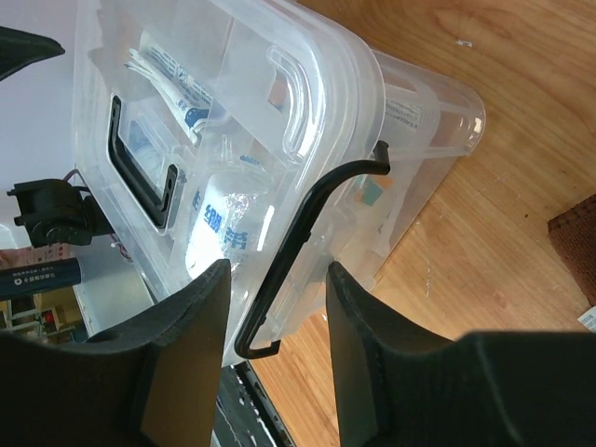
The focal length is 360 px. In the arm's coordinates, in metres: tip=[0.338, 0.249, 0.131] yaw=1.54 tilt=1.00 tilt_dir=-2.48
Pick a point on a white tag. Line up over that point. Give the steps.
White tag: pixel (589, 318)
Where the gripper would land: (279, 268)
Offset right in the picture: about 0.092 m
Offset up in the picture: about -0.029 m
Picture right, in the arm's axes = (cos(yaw), sin(yaw)) = (cos(1.54), sin(1.54)) = (0.031, 1.000)
Picture up, in the arm's axes = (-sin(yaw), cos(yaw)) = (-1.000, 0.031)
Move = offset right * picture right + offset up * picture up = 0.092 * (0.031, 1.000) + (-0.029) * (-1.000, 0.031) = (0.032, 0.091) m
Target = tip + move = (0.338, 0.249) + (0.032, 0.091) = (0.370, 0.340) m
Distance to move = sqrt(0.032^2 + 0.091^2) = 0.096 m
Lined up before moving (within 0.02 m)? 0.096 >= 0.02, so no
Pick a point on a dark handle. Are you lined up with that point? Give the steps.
Dark handle: pixel (311, 207)
Where the gripper would land: (279, 268)
Offset right in the picture: about 0.027 m
Offset up in the picture: about 0.029 m
Picture right, in the arm's axes = (cos(yaw), sin(yaw)) = (cos(1.54), sin(1.54)) = (0.031, 1.000)
Picture up, in the arm's axes = (-sin(yaw), cos(yaw)) = (-1.000, 0.031)
Move = offset right * picture right + offset up * picture up = 0.027 * (0.031, 1.000) + 0.029 * (-1.000, 0.031) = (-0.028, 0.028) m
Target = tip + move = (0.338, 0.249) + (-0.028, 0.028) = (0.310, 0.277) m
Distance to move = sqrt((-0.028)^2 + 0.028^2) = 0.040 m
Lined up (within 0.02 m)? 0.040 >= 0.02, so no
